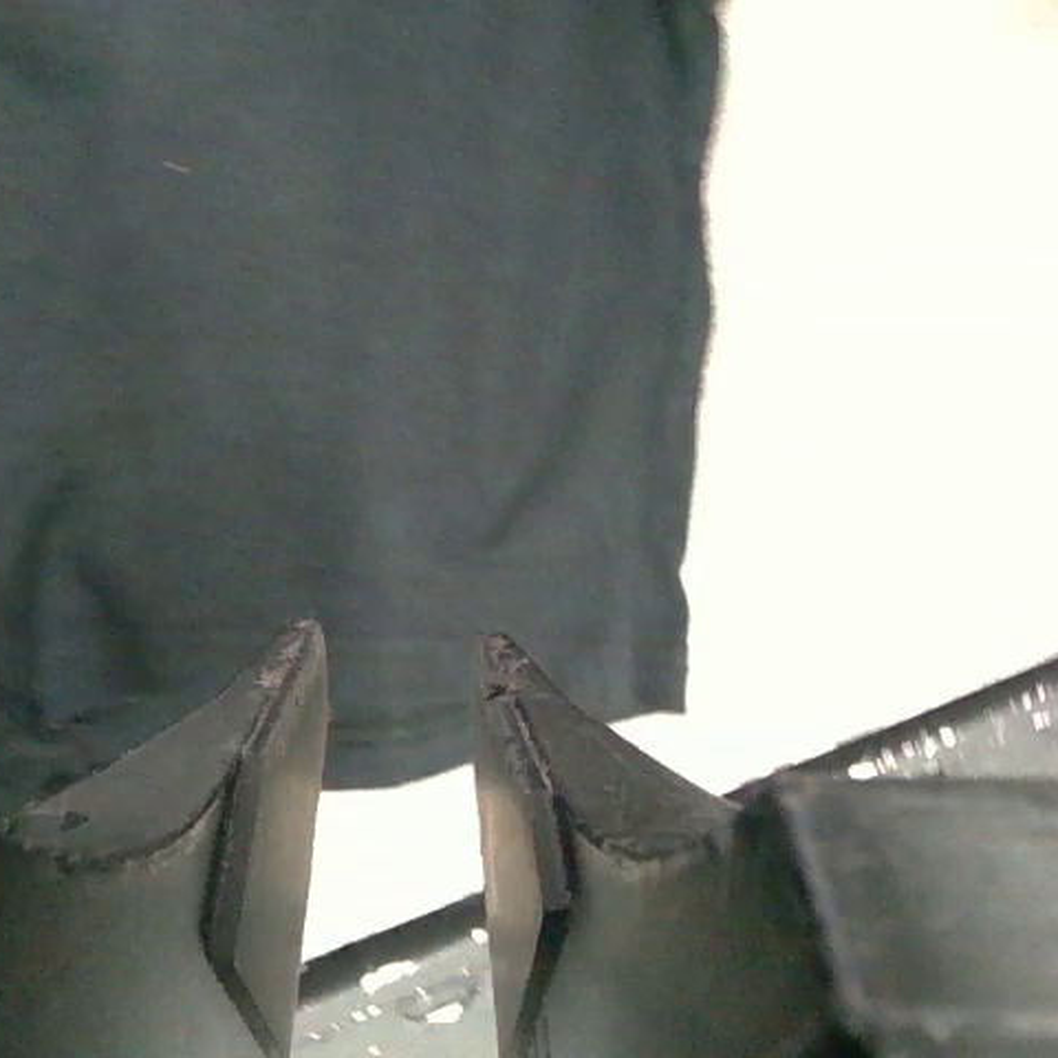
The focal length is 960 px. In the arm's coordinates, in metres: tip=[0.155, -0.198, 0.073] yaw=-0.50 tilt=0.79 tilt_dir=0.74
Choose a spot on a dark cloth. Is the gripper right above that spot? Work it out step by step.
Dark cloth: pixel (69, 336)
Going straight down, the gripper lands at: (310, 580)
Error right in the image ≈ -0.048 m
Error up in the image ≈ 0.052 m
Image right, in the arm's axes = (cos(yaw), sin(yaw)) = (cos(-0.50), sin(-0.50)) = (0.878, -0.479)
Image up, in the arm's axes = (-sin(yaw), cos(yaw)) = (0.479, 0.878)
Move = error right * image right + error up * image up = -0.048 * (0.878, -0.479) + 0.052 * (0.479, 0.878) = (-0.017, 0.069) m
New position = tip + move = (0.155, -0.198) + (-0.017, 0.069) = (0.138, -0.129) m
Distance to move = sqrt((-0.017)^2 + 0.069^2) = 0.071 m
Lined up (within 0.02 m)? 0.071 >= 0.02, so no
